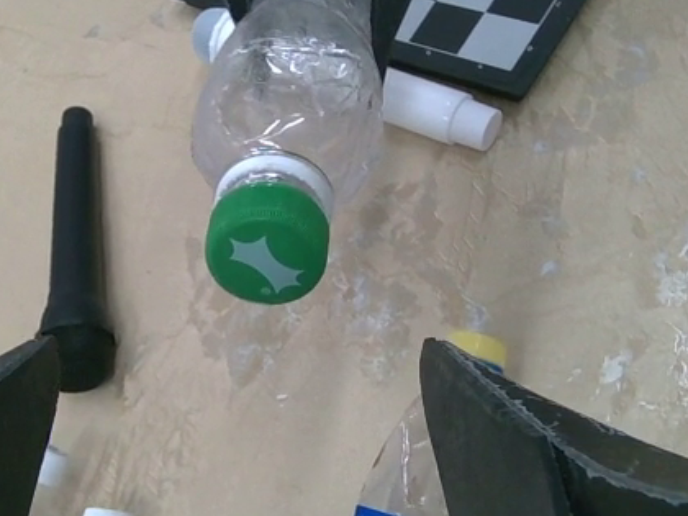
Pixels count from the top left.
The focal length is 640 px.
Q1. Hey, how wide's the green cap at (267,230) (m)? Just the number.
A1. 0.029

Q2. Which one is closer up, the green cap at (267,230) or the black microphone at (77,321)?
A2. green cap

